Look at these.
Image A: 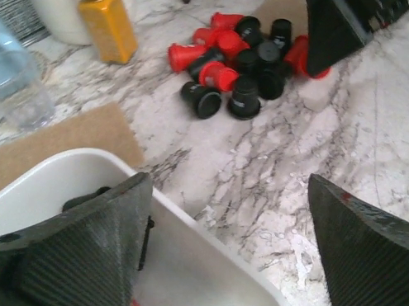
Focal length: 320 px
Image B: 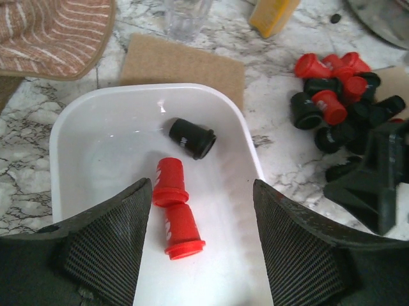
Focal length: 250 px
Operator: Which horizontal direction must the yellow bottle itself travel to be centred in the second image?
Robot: left
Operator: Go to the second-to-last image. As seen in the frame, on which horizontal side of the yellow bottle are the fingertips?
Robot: right
